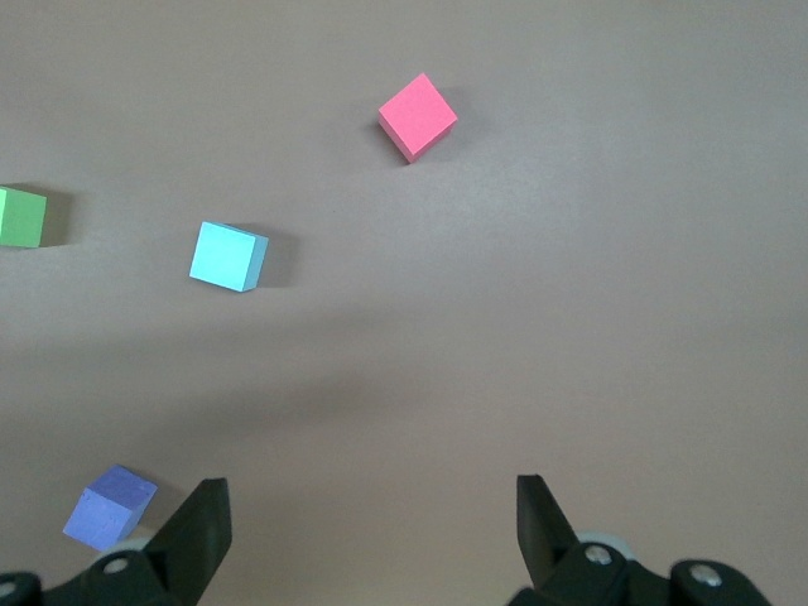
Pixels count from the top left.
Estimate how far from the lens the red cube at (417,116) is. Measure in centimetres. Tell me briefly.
From the lens, the red cube at (417,116) is about 50.4 centimetres away.
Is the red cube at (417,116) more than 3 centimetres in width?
yes
